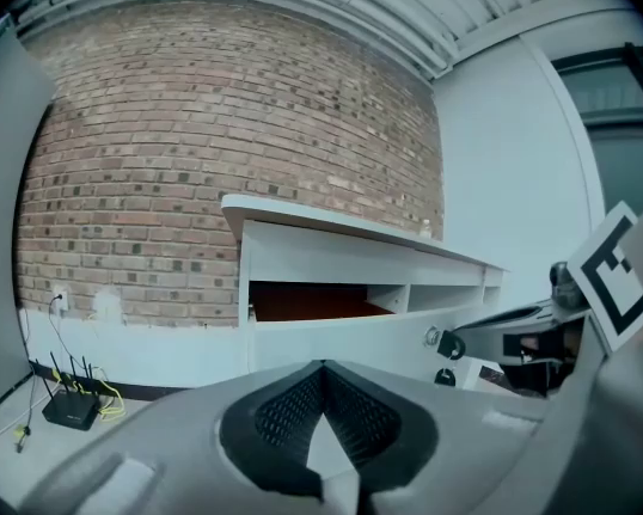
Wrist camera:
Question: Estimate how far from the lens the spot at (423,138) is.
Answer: 46.7 in

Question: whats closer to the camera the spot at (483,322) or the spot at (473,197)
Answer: the spot at (483,322)

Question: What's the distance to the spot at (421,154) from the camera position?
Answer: 45.9 in

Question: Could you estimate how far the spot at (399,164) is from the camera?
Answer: 42.1 in

